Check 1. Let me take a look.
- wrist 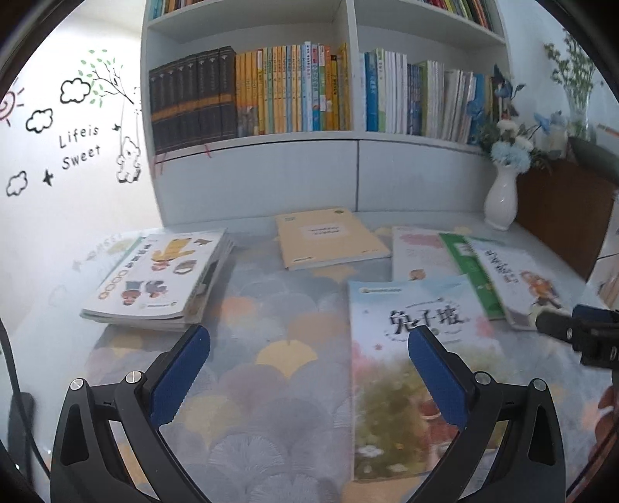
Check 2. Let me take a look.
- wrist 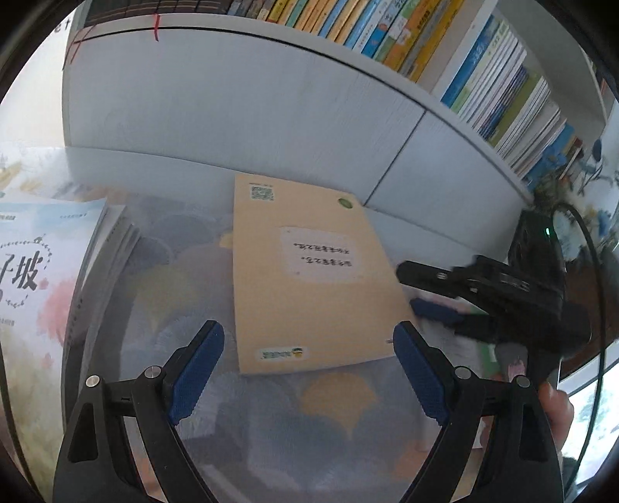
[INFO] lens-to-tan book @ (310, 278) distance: 18.8 centimeters
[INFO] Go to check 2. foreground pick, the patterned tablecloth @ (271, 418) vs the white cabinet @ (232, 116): The patterned tablecloth
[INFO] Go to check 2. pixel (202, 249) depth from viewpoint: 17.5 centimeters
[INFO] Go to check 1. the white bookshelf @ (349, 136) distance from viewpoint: 45.9 centimeters
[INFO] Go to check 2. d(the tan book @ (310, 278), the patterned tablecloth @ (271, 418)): 10.9 centimeters
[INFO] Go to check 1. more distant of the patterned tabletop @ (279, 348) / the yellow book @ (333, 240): The yellow book
